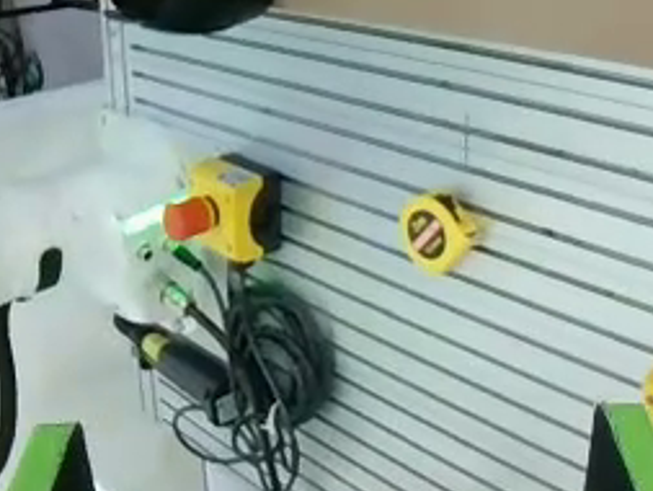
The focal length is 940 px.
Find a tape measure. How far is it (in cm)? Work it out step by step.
Position in the image: (437, 226)
Edge pixels: (409, 205), (460, 256)
Size in the image = √((460 − 409)² + (256 − 205)²) = 72 px
Actual size ≈ 5.6 cm
Distance from the camera = focal length × actual size / size in the image = 940 × 5.6 / 72 = 73.1 cm
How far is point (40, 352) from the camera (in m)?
2.094
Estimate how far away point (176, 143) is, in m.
0.974
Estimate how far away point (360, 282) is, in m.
0.822
